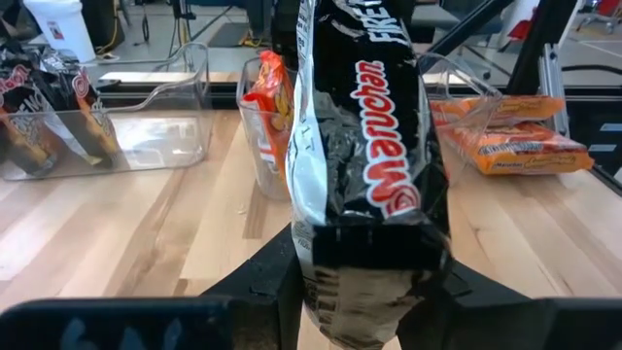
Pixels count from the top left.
Prompt: Along the viewing direction, how far away is the packet at (364,166)? Use a full sentence.
Response: From the viewpoint of this photo, the packet at (364,166) is 2.4 inches away.

Prompt: Compared with the spot at (166,144), is the spot at (343,283) farther from the camera? Write 1 for yes and 0 for no.
Response: 0

Prompt: Estimate the distance from the camera to the spot at (249,290). Use a full sentence.
Response: In camera coordinates, the spot at (249,290) has a depth of 2.4 inches.

Prompt: How far is the spot at (184,218) from where the picture was taken? Use a full sentence.
Response: The spot at (184,218) lies at roughly 12.2 inches from the camera.

